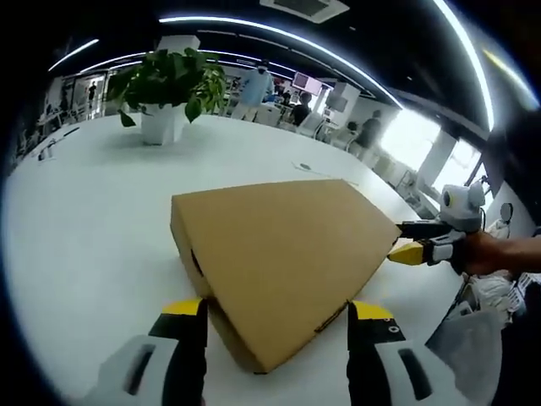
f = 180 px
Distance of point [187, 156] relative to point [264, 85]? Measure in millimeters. 2370 millimeters
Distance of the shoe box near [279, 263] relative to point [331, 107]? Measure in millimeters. 3687 millimeters
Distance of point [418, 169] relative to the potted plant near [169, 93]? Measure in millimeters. 4681 millimeters
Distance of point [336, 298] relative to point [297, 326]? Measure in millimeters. 39 millimeters
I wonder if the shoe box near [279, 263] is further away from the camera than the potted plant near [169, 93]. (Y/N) N
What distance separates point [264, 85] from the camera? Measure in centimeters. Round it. 201 centimeters
